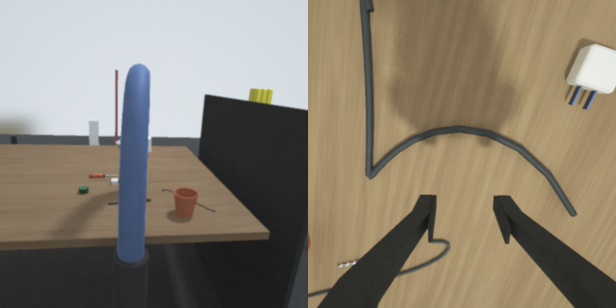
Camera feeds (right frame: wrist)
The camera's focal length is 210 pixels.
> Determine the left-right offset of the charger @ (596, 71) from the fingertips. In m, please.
Looks like 0.098 metres to the right.
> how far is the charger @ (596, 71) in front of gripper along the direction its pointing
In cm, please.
The charger @ (596, 71) is 4.1 centimetres ahead.
